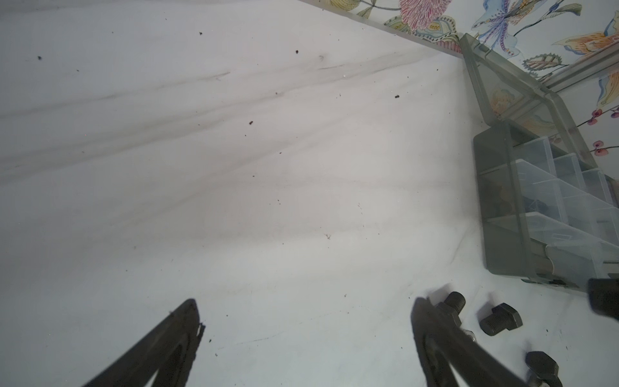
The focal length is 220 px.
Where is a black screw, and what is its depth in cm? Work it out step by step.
Location: (504, 319)
Endpoints: (482, 329), (517, 311)
Span in the image = √((517 − 482)² + (329 − 311)²) = 39 px
Actual span ≈ 4.2 cm
Depth = focal length × actual span / span in the image = 220 × 4.2 / 39 = 23.7 cm
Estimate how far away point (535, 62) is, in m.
0.493
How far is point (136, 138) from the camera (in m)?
0.170
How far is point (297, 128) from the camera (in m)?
0.226
